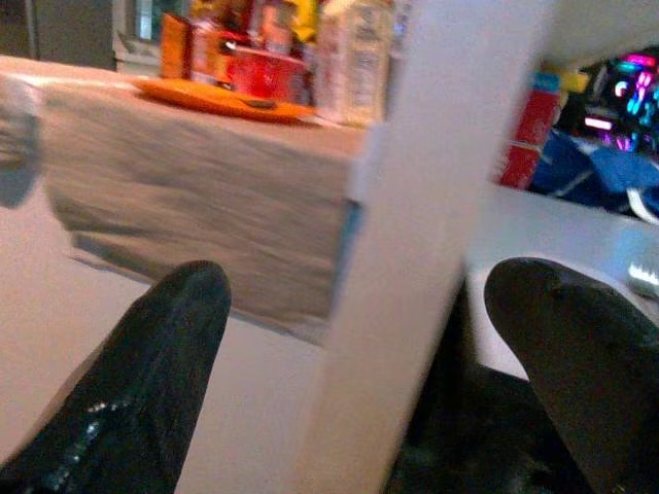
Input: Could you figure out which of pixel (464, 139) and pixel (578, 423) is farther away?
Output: pixel (464, 139)
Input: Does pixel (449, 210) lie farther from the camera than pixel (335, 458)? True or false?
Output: false
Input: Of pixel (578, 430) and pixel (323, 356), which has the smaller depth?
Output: pixel (578, 430)
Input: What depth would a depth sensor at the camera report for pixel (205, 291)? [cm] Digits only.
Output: 8.6
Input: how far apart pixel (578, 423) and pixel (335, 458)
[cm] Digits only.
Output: 46.3
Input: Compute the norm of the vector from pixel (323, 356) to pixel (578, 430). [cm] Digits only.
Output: 37.6
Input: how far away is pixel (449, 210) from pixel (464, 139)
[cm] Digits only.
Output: 5.9
